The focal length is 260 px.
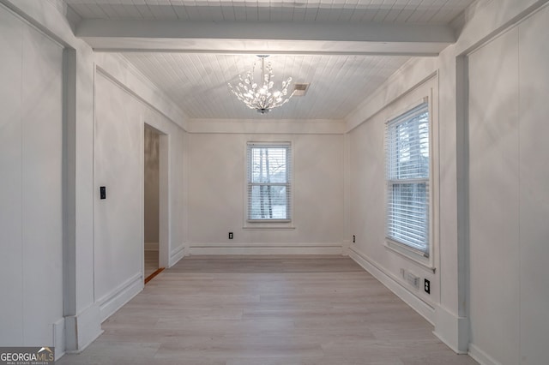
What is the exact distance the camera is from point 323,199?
5047mm

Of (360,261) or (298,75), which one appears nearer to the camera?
(298,75)

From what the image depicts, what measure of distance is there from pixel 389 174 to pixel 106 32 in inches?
129

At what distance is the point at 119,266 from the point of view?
9.25 ft

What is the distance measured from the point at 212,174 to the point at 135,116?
6.48 ft

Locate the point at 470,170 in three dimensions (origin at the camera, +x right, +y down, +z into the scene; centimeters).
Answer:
(150, -10, 202)

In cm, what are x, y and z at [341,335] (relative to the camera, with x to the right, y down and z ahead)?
(58, 133, 228)

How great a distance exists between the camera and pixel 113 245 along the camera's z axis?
2697mm

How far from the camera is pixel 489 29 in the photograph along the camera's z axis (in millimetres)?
1761

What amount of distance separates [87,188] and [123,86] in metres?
1.22

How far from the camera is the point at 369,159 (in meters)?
4.00

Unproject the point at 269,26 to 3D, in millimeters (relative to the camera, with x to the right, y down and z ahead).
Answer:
(-36, -1192, 2012)

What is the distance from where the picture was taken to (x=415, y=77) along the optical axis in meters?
2.62

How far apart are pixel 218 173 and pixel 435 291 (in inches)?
149

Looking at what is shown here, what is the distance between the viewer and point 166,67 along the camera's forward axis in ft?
9.20

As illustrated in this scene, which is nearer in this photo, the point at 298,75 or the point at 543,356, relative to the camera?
the point at 543,356

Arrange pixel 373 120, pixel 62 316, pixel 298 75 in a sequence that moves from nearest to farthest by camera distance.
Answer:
pixel 62 316, pixel 298 75, pixel 373 120

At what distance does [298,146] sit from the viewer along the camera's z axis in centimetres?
503

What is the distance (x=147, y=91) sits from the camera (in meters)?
3.25

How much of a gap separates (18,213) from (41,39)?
3.93ft

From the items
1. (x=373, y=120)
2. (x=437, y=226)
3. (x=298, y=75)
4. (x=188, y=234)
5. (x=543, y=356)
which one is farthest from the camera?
(x=188, y=234)

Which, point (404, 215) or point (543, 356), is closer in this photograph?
point (543, 356)

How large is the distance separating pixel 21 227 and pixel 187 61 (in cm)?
194
